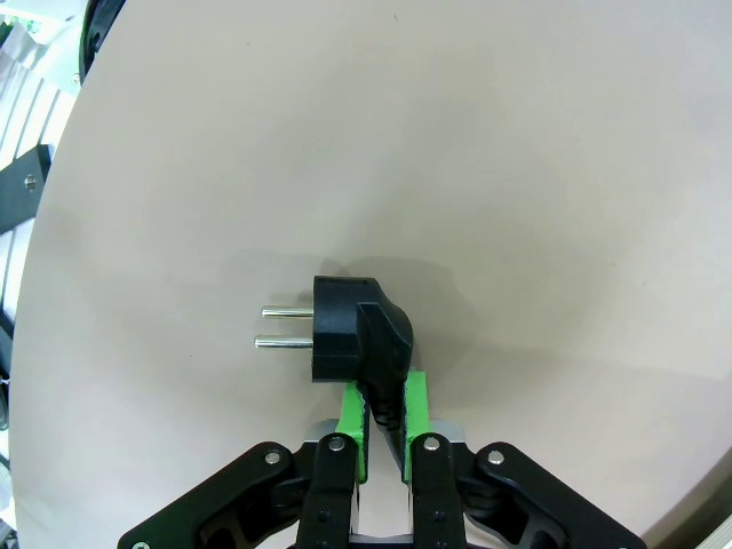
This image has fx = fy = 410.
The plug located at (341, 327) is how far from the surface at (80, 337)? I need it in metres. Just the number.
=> 0.143
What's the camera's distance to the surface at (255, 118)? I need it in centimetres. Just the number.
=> 13.6
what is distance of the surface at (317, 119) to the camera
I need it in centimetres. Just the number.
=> 13.5
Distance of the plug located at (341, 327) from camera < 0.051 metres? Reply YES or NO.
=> NO
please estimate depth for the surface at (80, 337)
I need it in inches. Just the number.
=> 6.6
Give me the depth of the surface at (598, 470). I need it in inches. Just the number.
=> 6.8
